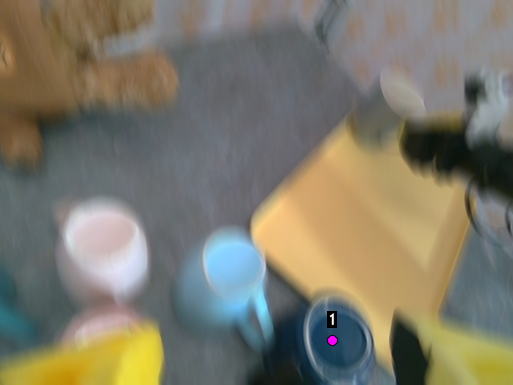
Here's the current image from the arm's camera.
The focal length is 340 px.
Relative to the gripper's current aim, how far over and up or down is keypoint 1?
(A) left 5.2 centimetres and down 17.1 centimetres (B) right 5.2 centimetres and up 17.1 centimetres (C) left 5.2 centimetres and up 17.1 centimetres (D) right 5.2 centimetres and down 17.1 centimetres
D
